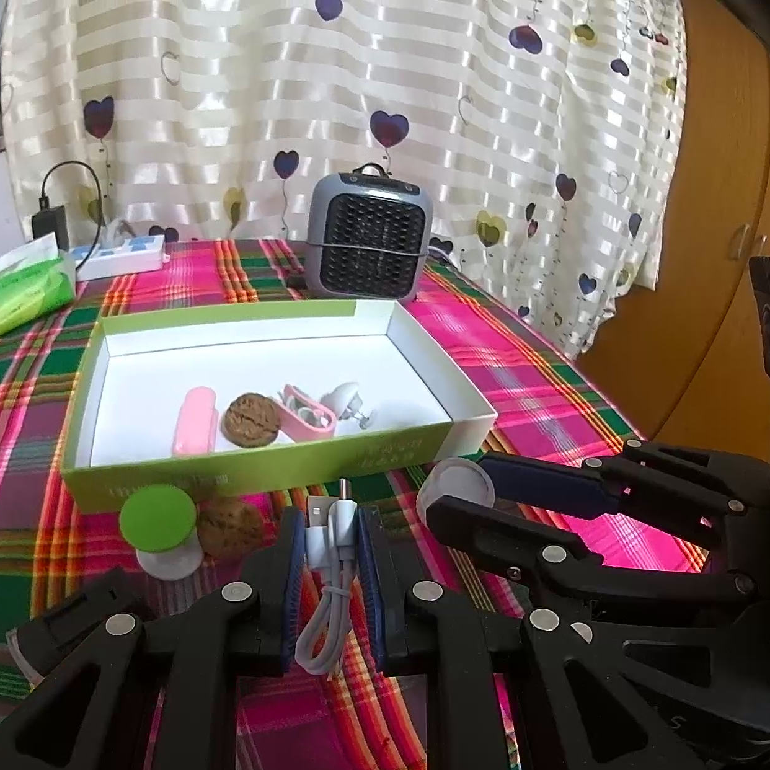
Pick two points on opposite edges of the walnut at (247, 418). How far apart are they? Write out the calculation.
True size ~ 3.1 cm
Edges: (227, 408), (278, 434)
Size in pixels = sqrt((278 - 227)**2 + (434 - 408)**2) = 57 px
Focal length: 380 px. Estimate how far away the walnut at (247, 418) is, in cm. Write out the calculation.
Depth = focal length * true size / size in pixels = 380 * 3.1 / 57 = 20.7 cm
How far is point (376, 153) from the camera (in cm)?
50.1
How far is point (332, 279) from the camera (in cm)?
34.6
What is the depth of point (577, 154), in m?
0.54
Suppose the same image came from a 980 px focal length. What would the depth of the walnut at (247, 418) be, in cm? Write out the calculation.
Depth = focal length * true size / size in pixels = 980 * 3.1 / 57 = 53.3 cm
